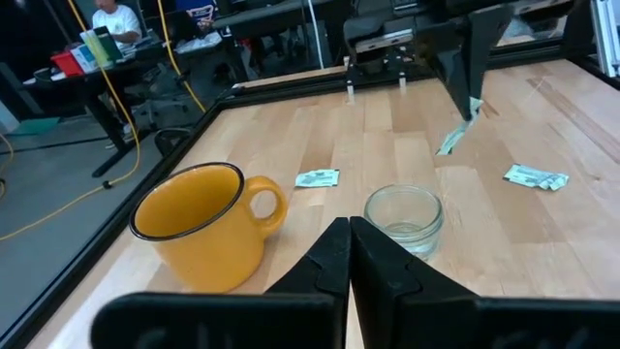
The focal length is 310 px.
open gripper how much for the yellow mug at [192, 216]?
I'd estimate 0.117 metres.
